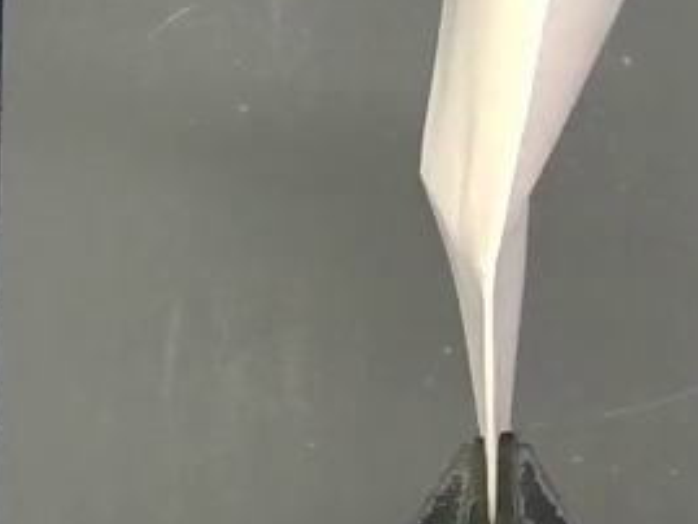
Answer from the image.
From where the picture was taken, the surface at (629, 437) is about 460 millimeters away.
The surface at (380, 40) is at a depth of 487 millimeters.
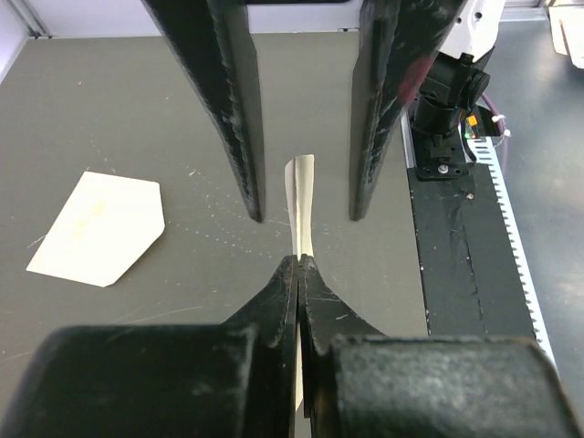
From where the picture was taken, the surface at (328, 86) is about 599 millimeters away.
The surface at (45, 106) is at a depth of 609 millimeters.
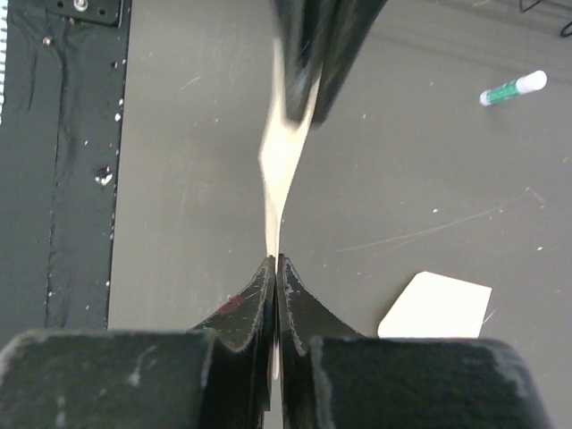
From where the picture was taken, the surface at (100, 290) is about 389 millimeters away.
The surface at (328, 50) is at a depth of 98 millimeters.
